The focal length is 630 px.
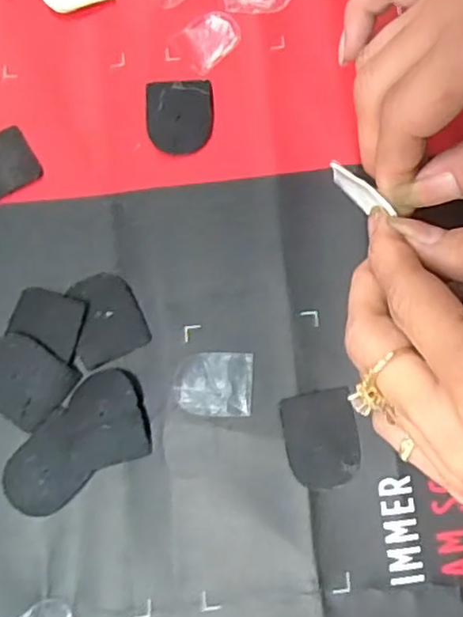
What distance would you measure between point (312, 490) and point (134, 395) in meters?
0.07

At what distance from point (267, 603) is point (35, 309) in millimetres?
139

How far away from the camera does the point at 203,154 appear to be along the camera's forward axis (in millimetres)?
262

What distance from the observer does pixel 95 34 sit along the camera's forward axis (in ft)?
0.92

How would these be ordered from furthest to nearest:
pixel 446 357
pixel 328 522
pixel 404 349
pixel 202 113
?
pixel 202 113, pixel 328 522, pixel 404 349, pixel 446 357

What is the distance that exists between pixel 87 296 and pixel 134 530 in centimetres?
8.9

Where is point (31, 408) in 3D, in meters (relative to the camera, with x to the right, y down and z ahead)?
(-0.073, 0.035, 0.254)

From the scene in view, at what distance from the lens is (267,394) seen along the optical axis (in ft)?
0.81

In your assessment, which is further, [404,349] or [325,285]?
[325,285]

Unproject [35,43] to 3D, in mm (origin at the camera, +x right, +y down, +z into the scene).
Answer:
(-86, -119, 282)

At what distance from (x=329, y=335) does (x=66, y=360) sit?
0.10 metres

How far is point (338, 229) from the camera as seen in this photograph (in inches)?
9.95

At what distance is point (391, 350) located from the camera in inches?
7.19

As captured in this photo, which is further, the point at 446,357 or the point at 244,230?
the point at 244,230

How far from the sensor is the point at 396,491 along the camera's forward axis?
0.771 feet

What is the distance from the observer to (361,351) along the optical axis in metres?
0.19

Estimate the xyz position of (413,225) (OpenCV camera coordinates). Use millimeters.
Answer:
(60, -28, 196)

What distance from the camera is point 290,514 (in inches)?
9.42

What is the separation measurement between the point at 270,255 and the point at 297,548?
110 mm

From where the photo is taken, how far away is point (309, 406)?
24.3 centimetres

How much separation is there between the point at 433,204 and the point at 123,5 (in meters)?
0.17

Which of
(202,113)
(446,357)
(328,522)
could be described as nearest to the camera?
(446,357)

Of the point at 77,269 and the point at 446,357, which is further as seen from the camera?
the point at 77,269
